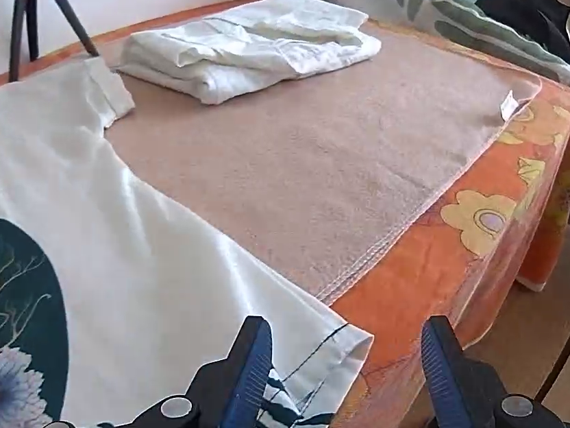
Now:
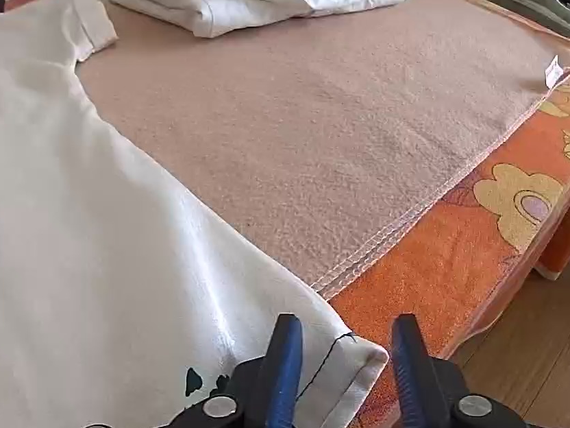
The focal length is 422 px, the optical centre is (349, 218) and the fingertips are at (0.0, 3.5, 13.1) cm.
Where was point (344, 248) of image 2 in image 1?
[343, 264]
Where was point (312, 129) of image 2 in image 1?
[310, 177]
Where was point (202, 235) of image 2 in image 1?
[238, 265]
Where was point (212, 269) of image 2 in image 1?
[250, 290]
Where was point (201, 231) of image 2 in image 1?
[237, 262]
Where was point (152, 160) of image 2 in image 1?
[187, 209]
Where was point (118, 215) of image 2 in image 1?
[169, 252]
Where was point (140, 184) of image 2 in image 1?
[180, 229]
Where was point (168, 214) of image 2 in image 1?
[209, 251]
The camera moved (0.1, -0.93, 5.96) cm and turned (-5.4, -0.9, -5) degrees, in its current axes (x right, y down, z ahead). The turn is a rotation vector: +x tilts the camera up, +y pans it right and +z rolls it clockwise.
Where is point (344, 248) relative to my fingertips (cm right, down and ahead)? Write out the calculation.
Match in image 1: (343, 264)
Lens distortion: small
Without the rotation = (343, 264) rotated by (5.4, 0.9, 5) degrees = (347, 224)
Shift in y = 224 - 248 = -24 px
Pixels from centre = 224 - 218 = 6 px
Depth = (focal length * move down - pixels from centre * move ahead) / shift = (422 * (-0.93) - 6 * 5.96) / (-24) = (-392.46 - 35.76) / (-24) = -428.22 / (-24) = 17.8 cm
Right of the camera = (x - centre x) * depth / focal length = (344 - 349) * 17.8 / 422 = -0.2 cm
Down from the camera = (y - centre y) * depth / focal length = (248 - 218) * 17.8 / 422 = 1.3 cm
Offset = (right, down, depth) - fingertips = (-0.2, 1.3, 17.8) - (0.0, 3.5, 13.1) = (-0.2, -2.2, 4.7) cm
Between the fingers? no
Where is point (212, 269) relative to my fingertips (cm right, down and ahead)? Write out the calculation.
Match in image 1: (250, 290)
Lens distortion: small
Without the rotation = (250, 290) rotated by (5.4, 0.9, 5) degrees = (254, 241)
Shift in x = 254 - 212 = 42 px
Pixels from centre = 254 - 349 = -95 px
Depth = (focal length * move right - pixels from centre * move ahead) / shift = (422 * 0.1 - (-95) * 5.96) / 42 = (42.2 - (-566.2)) / 42 = 608.4 / 42 = 14.5 cm
Right of the camera ≈ -4.9 cm
Down from the camera ≈ 1.8 cm
Offset = (right, down, depth) - fingertips = (-4.9, 1.8, 14.5) - (0.0, 3.5, 13.1) = (-4.9, -1.7, 1.4) cm
Between the fingers? no
